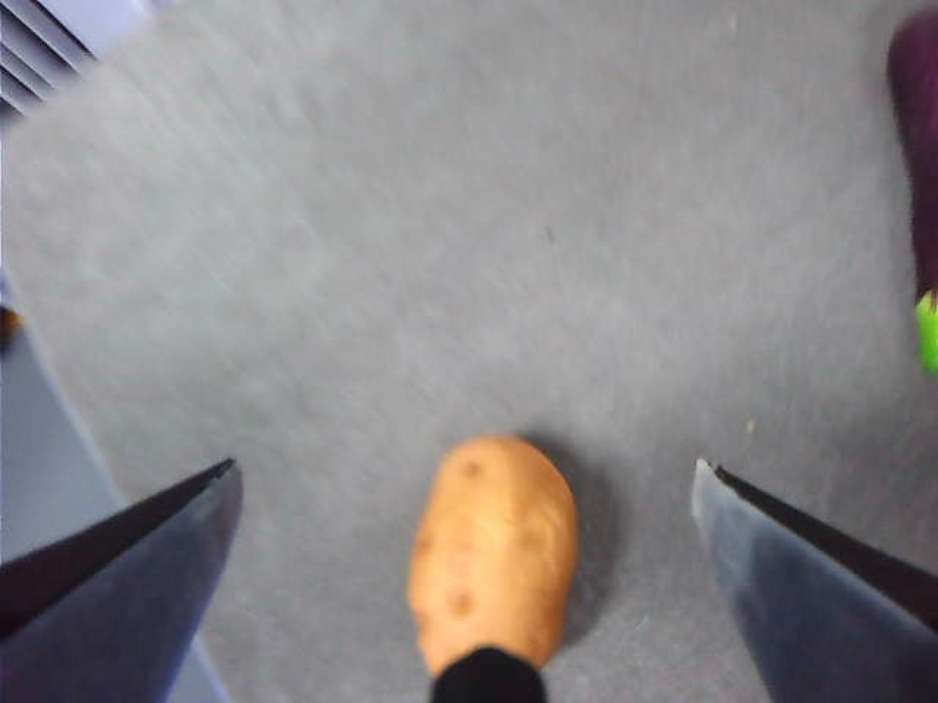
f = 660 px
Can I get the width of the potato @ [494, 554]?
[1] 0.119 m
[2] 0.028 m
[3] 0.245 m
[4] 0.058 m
4
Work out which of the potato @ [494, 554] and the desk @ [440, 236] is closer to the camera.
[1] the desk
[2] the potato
2
